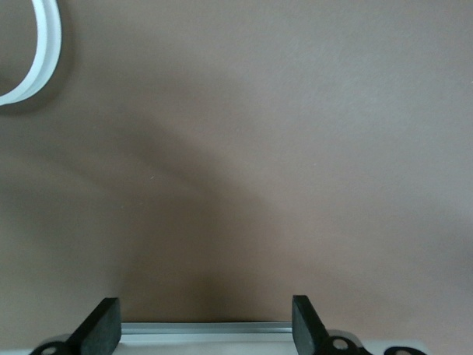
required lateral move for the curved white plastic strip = Left
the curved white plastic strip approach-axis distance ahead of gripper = 0.118 m
